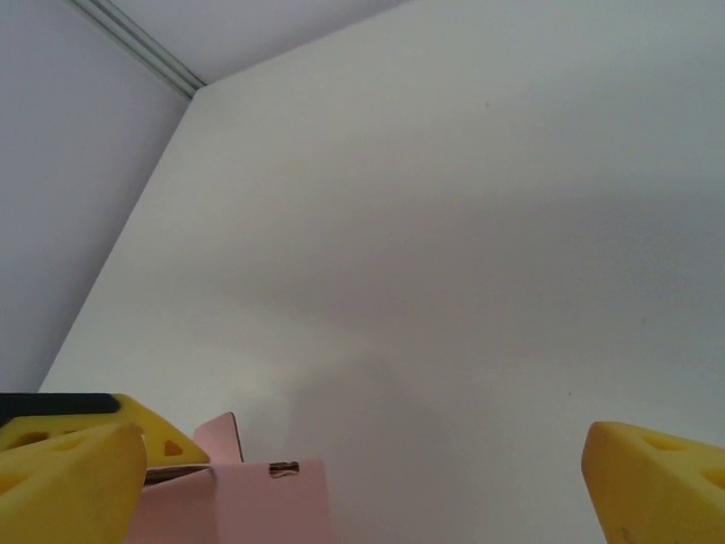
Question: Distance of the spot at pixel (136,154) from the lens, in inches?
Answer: 28.7 inches

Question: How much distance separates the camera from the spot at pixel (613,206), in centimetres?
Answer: 24.8 centimetres

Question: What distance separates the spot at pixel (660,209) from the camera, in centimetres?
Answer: 23.1 centimetres

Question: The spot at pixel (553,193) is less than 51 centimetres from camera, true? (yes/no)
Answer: Yes

